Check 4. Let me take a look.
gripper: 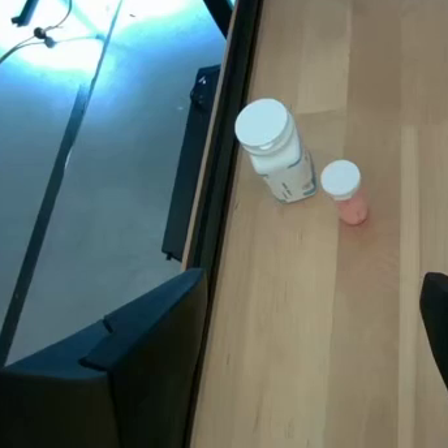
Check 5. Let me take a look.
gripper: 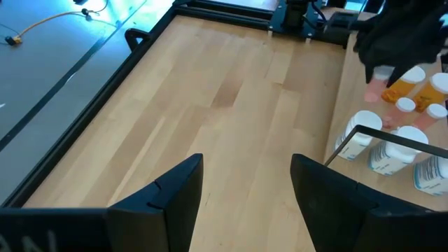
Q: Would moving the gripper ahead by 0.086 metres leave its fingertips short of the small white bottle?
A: Yes.
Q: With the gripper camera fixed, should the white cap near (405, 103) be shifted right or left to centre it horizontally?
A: Left.
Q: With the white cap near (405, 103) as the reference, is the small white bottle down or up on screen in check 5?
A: Down.
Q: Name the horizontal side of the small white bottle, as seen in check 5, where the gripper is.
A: Left.
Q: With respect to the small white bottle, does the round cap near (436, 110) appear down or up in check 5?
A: Up.
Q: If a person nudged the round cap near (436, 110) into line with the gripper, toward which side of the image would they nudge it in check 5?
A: Left.
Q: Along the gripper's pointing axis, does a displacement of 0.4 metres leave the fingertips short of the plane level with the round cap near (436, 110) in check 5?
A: No.
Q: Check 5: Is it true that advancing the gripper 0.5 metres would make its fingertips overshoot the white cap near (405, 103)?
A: Yes.
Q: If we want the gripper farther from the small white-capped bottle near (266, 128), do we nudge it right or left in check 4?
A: Right.
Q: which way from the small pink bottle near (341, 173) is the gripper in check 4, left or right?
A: Left.
